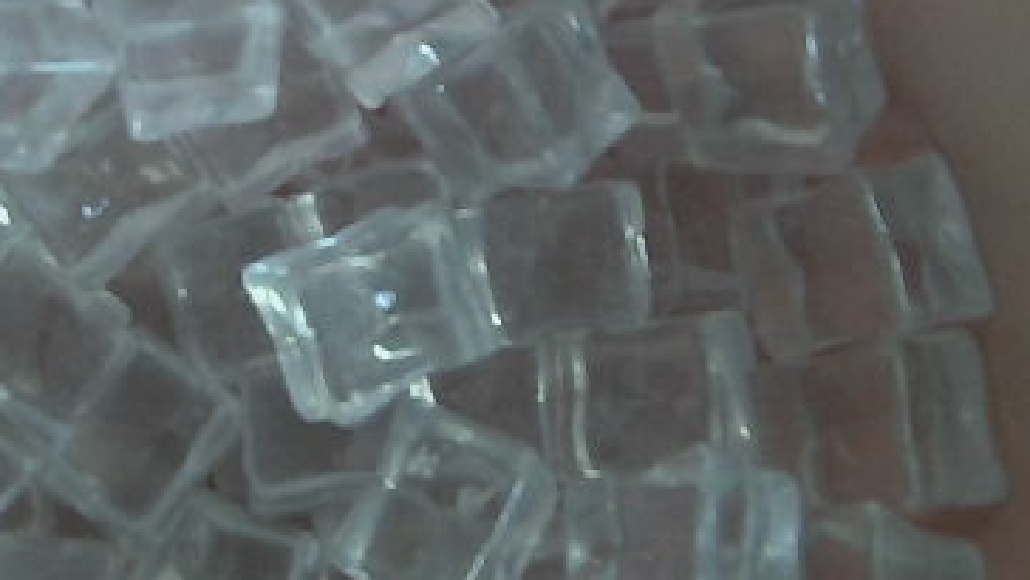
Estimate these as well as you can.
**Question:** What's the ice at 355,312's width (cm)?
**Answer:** 2.2 cm

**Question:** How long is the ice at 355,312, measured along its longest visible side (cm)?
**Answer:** 3.0 cm

